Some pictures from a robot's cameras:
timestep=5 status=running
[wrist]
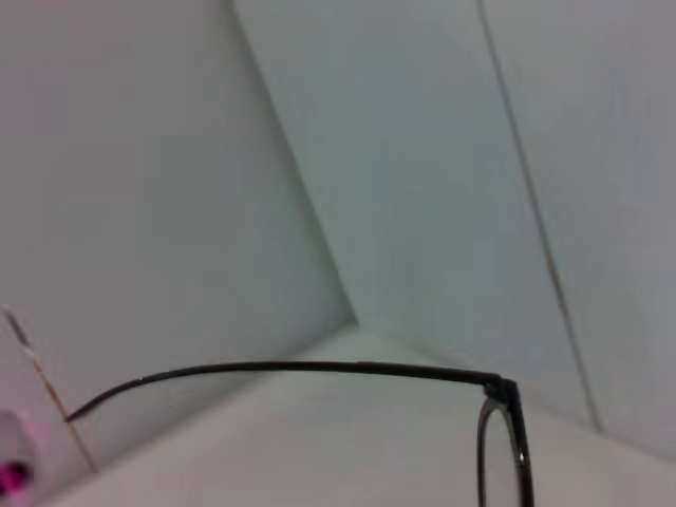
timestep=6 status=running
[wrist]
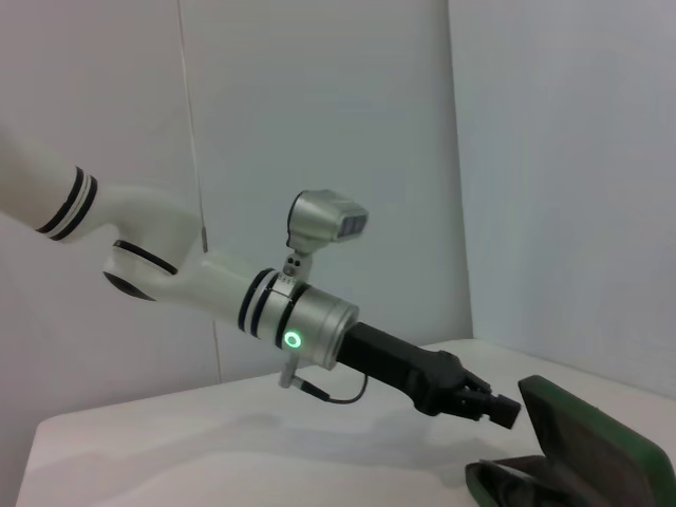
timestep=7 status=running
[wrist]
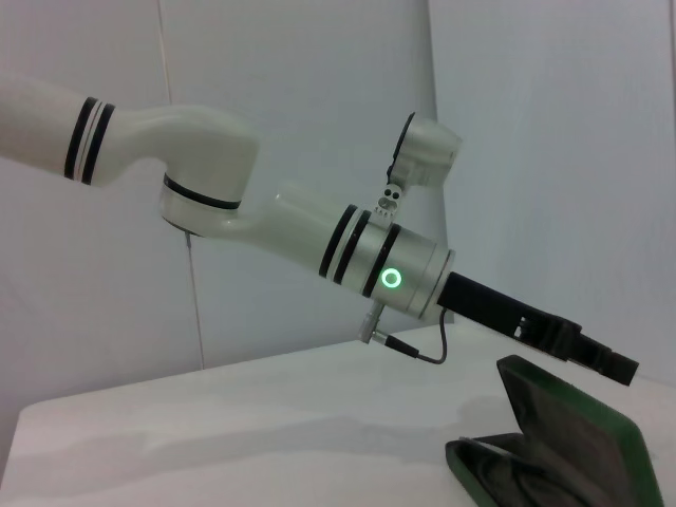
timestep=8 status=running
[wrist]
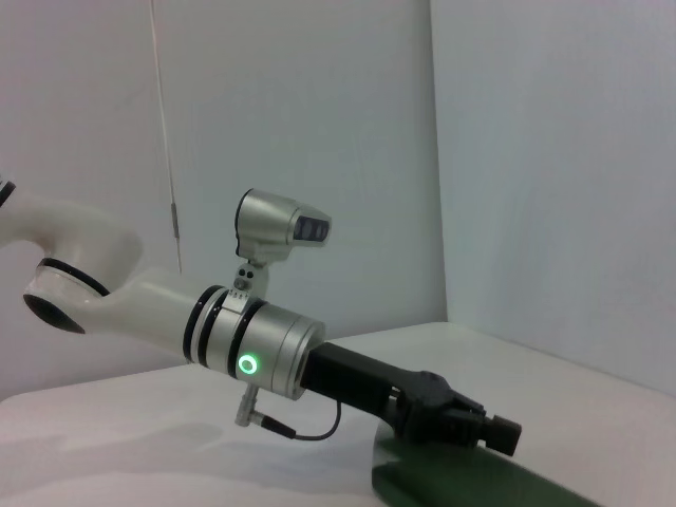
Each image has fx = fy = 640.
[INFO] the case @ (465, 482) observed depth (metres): 0.398
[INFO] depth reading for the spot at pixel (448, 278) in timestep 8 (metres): 0.937
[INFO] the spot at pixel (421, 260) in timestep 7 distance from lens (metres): 0.432
